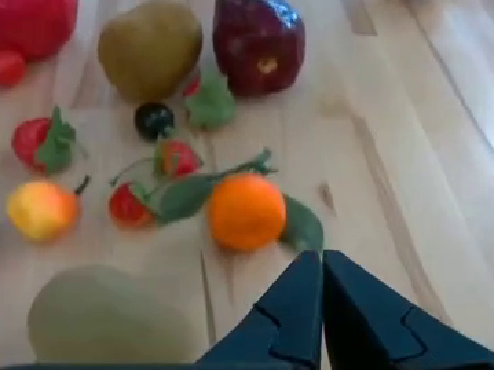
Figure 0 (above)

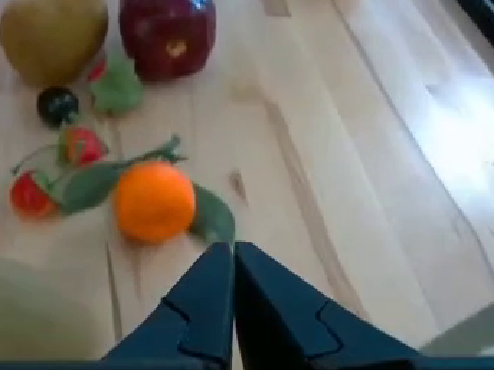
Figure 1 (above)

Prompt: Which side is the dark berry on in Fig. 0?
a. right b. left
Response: b.

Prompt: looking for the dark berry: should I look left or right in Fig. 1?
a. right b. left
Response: b.

